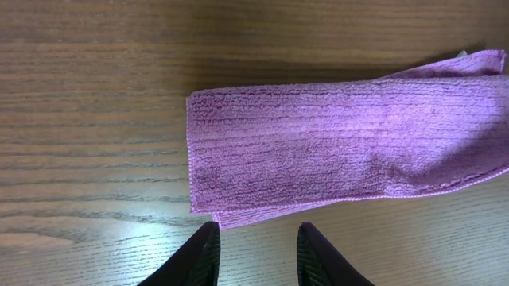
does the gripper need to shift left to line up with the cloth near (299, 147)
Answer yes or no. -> no
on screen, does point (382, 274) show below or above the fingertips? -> below
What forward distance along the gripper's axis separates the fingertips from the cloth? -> 0.109 m
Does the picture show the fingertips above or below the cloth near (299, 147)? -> below
